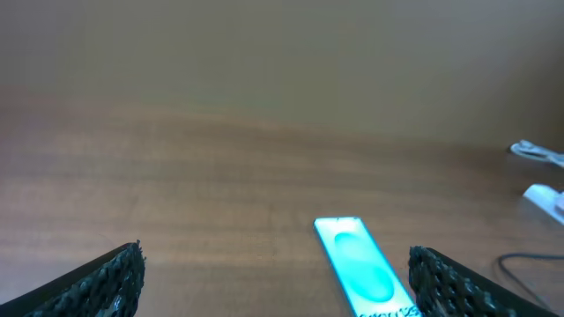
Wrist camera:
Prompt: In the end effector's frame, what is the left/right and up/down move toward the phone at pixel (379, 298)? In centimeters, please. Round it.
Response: right by 10; down by 18

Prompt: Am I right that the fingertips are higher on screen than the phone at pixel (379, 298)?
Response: yes

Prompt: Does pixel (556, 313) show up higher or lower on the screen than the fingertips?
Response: lower

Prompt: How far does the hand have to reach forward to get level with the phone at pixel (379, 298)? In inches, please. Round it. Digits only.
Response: 5

